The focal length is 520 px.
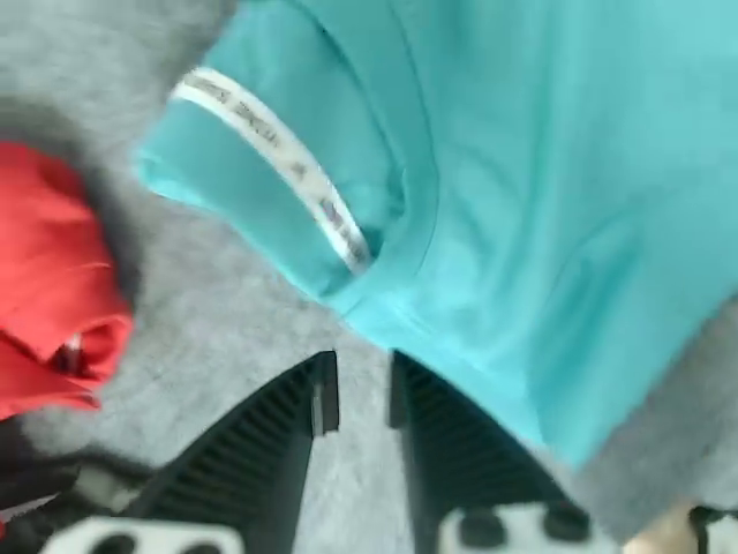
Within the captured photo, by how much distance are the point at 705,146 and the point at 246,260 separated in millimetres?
162

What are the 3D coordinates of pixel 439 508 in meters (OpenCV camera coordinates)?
(0.011, 0.036, 0.082)

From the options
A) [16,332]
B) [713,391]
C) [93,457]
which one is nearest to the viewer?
[16,332]

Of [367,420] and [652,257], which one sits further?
[367,420]

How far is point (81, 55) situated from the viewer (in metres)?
0.17

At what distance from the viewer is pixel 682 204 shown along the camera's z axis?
0.18 meters

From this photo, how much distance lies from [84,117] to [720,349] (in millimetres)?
244

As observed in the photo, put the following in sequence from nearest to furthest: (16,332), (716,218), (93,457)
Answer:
(16,332)
(716,218)
(93,457)

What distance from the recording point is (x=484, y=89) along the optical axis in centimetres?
17.0

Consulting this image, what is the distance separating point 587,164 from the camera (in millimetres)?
177

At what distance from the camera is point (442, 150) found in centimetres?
17.7

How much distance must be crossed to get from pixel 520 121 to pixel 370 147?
0.167 ft

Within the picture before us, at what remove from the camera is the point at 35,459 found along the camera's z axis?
227mm

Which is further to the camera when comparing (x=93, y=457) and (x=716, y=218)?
(x=93, y=457)

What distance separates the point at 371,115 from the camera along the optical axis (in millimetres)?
167

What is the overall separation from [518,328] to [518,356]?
0.01 m

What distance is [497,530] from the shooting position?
2.91 inches

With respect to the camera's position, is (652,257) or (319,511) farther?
(319,511)

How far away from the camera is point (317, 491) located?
0.23 meters

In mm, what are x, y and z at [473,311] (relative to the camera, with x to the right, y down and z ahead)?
(38, 12, 188)

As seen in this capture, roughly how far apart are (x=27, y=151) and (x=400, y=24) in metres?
0.12

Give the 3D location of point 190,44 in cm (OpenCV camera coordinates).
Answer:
(-5.7, -7.6, 16.9)

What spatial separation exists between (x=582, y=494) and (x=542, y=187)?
0.13 metres
